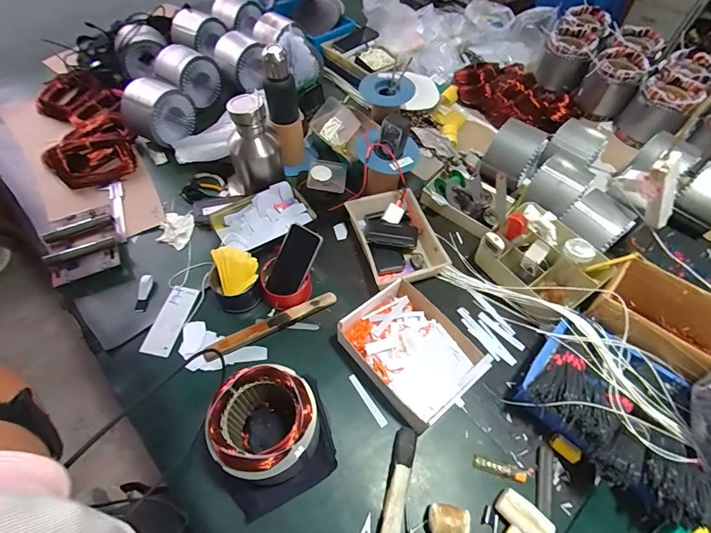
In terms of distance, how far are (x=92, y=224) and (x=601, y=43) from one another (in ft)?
5.069

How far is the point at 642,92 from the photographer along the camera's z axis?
106.0 cm

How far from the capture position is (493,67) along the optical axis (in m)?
1.250

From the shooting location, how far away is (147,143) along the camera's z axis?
1.047 meters

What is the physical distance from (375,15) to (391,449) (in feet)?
4.186

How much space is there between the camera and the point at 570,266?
749 mm

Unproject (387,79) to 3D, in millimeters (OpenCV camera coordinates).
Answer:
(90, -521, 1034)

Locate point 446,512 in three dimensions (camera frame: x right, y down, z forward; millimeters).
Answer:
(141, 383, 578)

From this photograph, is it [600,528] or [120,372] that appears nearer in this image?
[600,528]

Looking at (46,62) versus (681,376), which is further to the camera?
(46,62)

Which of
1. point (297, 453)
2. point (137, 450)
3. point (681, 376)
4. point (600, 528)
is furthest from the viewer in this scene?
point (137, 450)

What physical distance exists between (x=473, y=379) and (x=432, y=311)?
0.151 metres

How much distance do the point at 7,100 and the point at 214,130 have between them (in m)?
0.705

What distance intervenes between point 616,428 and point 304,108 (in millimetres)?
1086

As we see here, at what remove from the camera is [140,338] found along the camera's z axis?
0.757 m

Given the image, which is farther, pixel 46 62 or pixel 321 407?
pixel 46 62

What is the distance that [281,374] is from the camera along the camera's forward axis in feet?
1.869

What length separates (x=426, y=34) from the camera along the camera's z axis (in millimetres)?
1316

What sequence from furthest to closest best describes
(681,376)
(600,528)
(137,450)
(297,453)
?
(137,450)
(681,376)
(600,528)
(297,453)

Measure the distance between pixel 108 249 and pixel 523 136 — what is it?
39.74 inches

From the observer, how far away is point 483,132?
1.189 m

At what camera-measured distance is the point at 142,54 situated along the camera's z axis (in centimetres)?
110.0

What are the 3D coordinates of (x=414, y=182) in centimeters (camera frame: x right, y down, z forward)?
(15.8, -22.5, 99.7)
